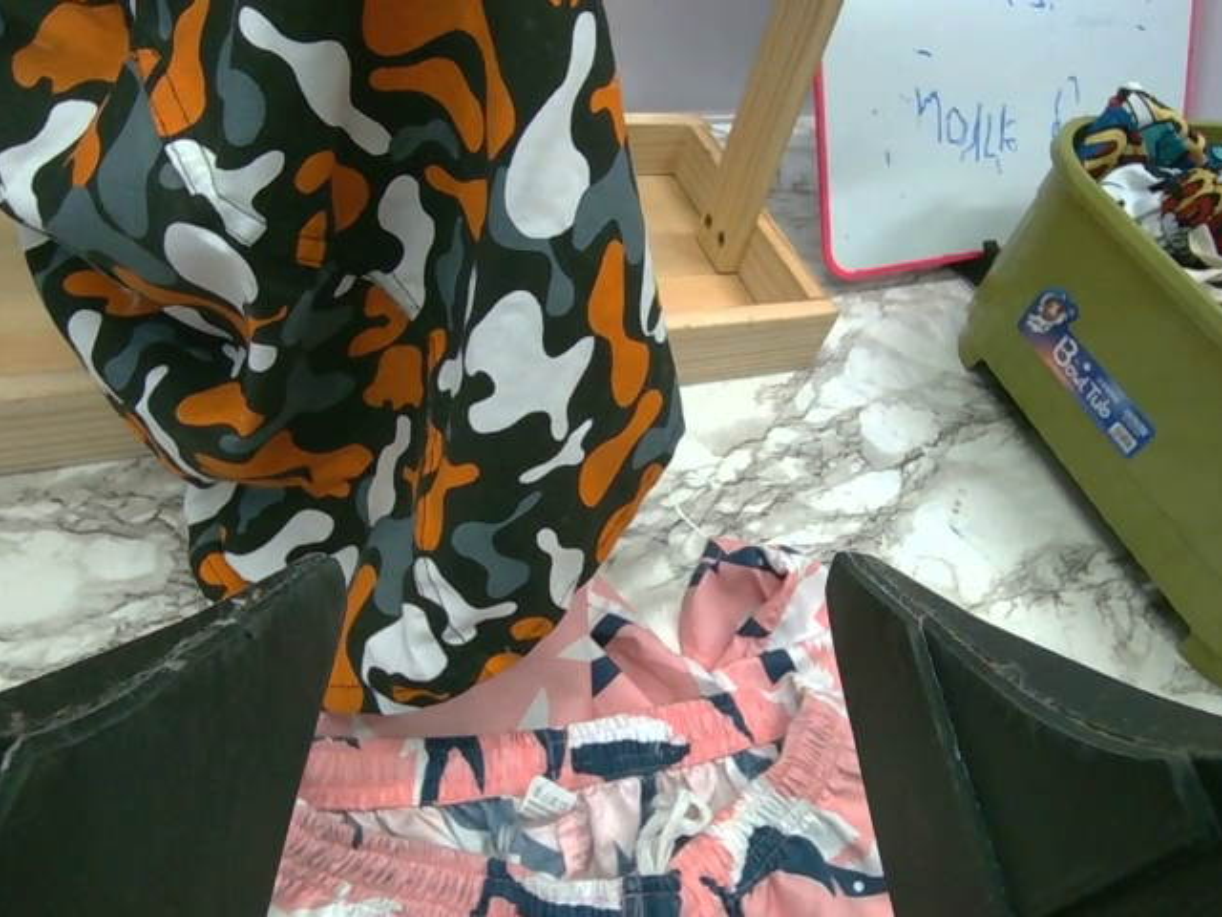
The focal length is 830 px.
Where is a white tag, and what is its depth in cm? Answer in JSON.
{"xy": [547, 803], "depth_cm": 33.7}
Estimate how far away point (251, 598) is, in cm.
11.6
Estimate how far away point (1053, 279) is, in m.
0.531
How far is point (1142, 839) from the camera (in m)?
0.062
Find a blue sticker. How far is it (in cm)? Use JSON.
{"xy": [1053, 314], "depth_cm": 53.6}
